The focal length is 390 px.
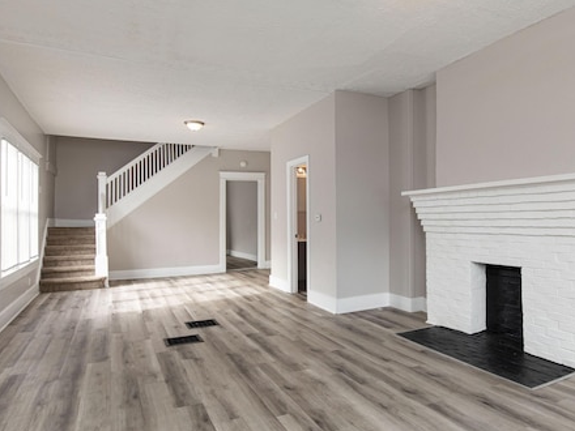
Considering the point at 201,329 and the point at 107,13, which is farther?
the point at 201,329

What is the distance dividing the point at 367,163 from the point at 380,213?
0.66 metres

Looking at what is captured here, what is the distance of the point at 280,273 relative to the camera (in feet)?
21.5

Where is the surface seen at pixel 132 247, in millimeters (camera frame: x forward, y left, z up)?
(8084, 3067, -641)

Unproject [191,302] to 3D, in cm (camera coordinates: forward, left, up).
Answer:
(567, 134, -123)

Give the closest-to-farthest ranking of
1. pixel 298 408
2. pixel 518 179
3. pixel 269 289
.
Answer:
1. pixel 298 408
2. pixel 518 179
3. pixel 269 289

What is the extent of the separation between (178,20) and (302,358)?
2912 millimetres

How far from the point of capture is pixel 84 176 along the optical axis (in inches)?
358

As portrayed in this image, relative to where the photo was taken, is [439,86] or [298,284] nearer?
[439,86]

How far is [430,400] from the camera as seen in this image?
2433 millimetres

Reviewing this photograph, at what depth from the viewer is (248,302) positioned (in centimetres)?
555

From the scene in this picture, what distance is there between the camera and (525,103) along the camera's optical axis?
318 centimetres

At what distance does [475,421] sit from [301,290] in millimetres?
4295

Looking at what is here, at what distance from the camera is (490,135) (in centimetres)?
349

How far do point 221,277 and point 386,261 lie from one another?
13.0 feet

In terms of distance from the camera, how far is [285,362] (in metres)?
3.20

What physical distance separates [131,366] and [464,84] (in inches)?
155

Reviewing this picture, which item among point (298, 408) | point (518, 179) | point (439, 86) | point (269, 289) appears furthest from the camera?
point (269, 289)

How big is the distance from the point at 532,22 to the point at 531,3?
1.10 ft

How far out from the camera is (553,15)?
9.67 feet

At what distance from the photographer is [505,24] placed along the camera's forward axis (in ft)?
10.2

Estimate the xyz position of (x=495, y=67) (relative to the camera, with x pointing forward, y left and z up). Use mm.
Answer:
(3444, -1887, 1338)

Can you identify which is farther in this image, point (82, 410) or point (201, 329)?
point (201, 329)
